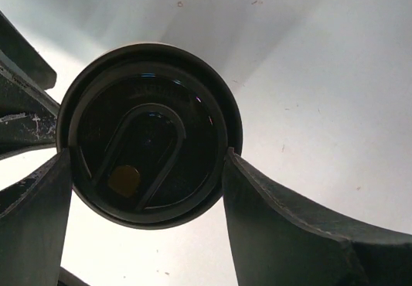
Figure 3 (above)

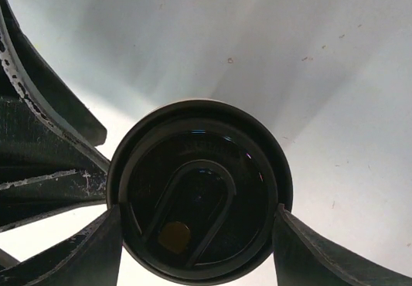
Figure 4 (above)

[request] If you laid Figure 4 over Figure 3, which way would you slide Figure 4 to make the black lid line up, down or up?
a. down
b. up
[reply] b
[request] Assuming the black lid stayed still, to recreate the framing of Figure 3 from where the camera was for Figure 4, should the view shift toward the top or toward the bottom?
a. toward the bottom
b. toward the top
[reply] a
